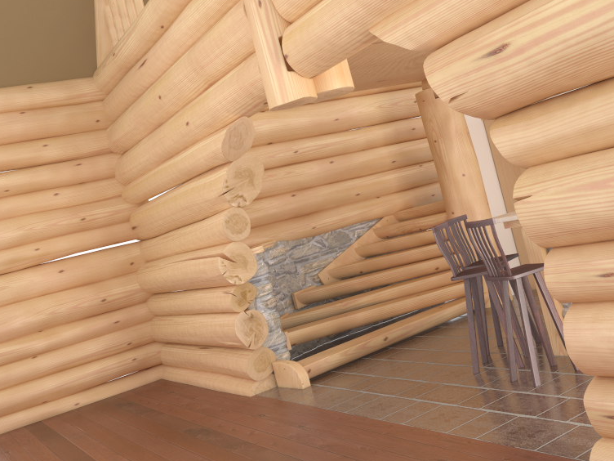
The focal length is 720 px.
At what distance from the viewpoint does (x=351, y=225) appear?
1008 centimetres

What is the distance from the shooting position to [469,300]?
628 centimetres

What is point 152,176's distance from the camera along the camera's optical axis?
30.0ft

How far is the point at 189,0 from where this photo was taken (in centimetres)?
731

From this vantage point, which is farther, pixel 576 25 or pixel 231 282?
pixel 231 282

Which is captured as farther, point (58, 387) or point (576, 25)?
point (58, 387)

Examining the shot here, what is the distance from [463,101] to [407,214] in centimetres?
621

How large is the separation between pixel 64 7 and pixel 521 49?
25.3 ft

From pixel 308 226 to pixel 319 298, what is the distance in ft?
3.22

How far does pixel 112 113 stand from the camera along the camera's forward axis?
10141mm

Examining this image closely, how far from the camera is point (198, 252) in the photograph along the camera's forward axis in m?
8.36

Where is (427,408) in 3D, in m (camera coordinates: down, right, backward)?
(1.38, 0.94, -5.67)

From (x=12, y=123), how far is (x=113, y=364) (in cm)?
351

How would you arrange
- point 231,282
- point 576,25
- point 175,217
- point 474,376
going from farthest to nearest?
1. point 175,217
2. point 231,282
3. point 474,376
4. point 576,25

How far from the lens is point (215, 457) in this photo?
5885 millimetres

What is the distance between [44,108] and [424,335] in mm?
5969

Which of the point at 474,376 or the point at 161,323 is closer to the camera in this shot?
the point at 474,376

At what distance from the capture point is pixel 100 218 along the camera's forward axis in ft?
33.3

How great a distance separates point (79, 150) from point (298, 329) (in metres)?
4.20

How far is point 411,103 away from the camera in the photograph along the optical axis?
1060cm

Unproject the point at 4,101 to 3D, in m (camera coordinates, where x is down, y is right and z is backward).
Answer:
(-1.71, -4.02, -9.70)

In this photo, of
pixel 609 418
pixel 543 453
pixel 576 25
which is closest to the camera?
pixel 576 25

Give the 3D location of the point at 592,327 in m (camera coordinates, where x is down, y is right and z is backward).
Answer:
(0.49, 1.44, -3.64)
